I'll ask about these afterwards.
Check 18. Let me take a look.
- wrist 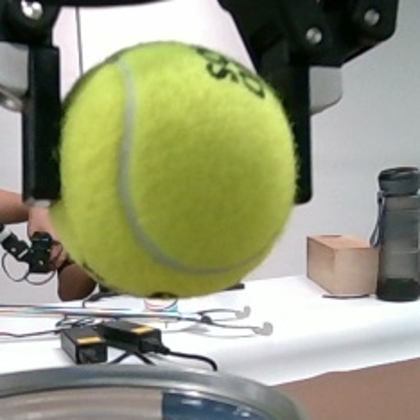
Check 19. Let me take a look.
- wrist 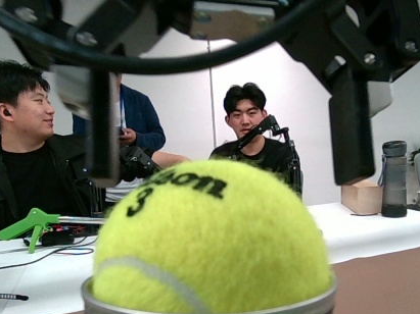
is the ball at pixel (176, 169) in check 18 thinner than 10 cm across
yes
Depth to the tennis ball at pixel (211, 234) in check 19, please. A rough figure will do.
Looks like 9 cm.
